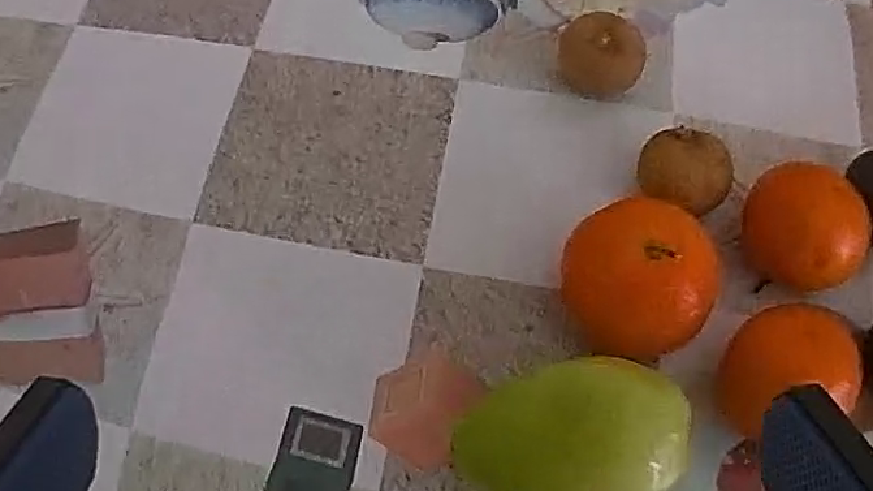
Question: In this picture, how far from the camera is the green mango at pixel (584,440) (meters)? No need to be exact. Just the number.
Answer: 0.16

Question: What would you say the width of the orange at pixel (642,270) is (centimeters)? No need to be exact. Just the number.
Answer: 4

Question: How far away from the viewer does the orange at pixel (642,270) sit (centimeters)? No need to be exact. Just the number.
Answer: 18

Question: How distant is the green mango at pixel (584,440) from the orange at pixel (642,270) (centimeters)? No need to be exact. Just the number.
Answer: 4

